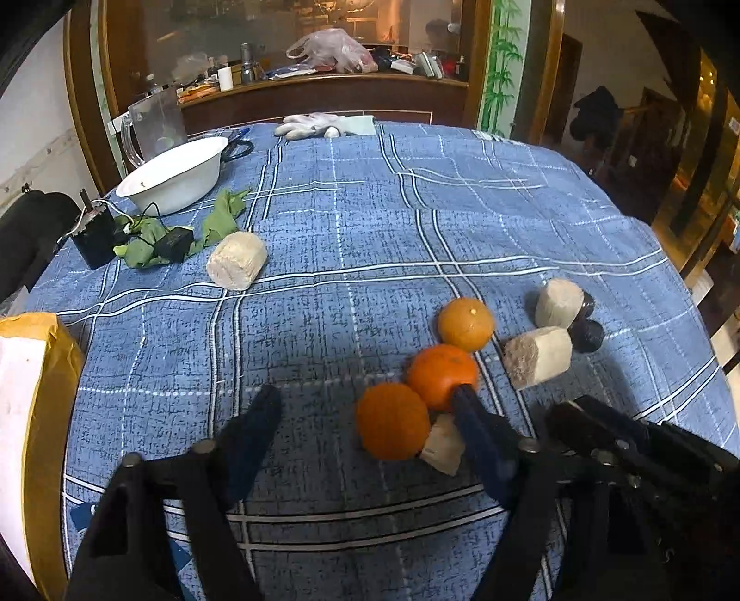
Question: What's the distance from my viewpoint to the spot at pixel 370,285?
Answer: Maybe 18.9 cm.

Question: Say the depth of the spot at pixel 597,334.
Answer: 15.0 cm or so.

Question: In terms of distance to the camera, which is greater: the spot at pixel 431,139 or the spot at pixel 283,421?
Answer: Farther: the spot at pixel 431,139

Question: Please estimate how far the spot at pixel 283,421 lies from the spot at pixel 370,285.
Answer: Approximately 10.2 cm.

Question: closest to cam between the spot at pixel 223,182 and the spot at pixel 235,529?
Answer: the spot at pixel 235,529

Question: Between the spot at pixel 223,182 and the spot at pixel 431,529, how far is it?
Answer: Straight line: 38.5 cm.

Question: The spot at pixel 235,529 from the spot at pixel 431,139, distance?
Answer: Estimated: 48.3 cm.

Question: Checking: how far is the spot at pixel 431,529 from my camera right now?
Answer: 10.0 cm.

